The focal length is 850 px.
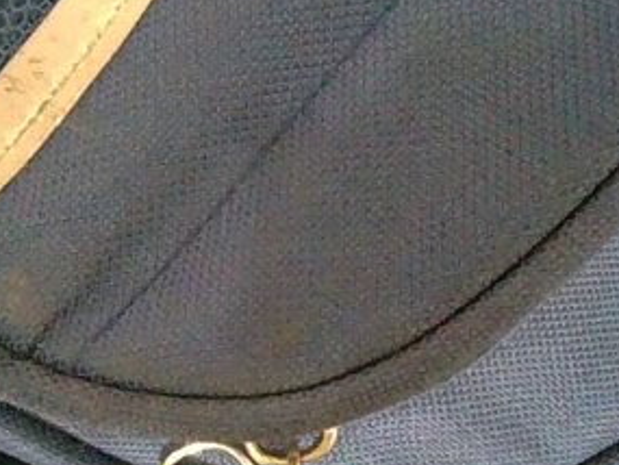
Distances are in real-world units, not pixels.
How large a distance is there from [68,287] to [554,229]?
0.055 m

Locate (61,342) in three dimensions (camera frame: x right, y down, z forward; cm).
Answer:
(-2.7, 1.2, 9.0)

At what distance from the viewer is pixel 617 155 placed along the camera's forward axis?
100mm

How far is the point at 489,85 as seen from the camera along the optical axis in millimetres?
100

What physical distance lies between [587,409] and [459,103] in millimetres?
49

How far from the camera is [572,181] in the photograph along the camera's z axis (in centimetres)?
9.9

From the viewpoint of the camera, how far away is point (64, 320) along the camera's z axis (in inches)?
3.56

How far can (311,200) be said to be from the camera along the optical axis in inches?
3.82

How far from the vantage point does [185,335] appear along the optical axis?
0.093m

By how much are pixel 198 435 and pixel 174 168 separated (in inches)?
1.14

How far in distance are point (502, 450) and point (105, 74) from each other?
2.87 inches

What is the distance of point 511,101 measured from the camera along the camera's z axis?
0.100 m

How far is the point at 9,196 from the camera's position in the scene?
0.293 feet

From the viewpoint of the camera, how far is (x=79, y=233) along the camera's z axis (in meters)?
0.091

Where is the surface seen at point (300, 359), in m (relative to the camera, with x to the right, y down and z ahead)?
(-0.001, 0.014, 0.094)

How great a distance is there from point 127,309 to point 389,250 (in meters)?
0.030

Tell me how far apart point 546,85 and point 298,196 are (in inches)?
1.25

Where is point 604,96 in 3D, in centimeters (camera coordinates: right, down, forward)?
(3.4, -1.6, 10.1)
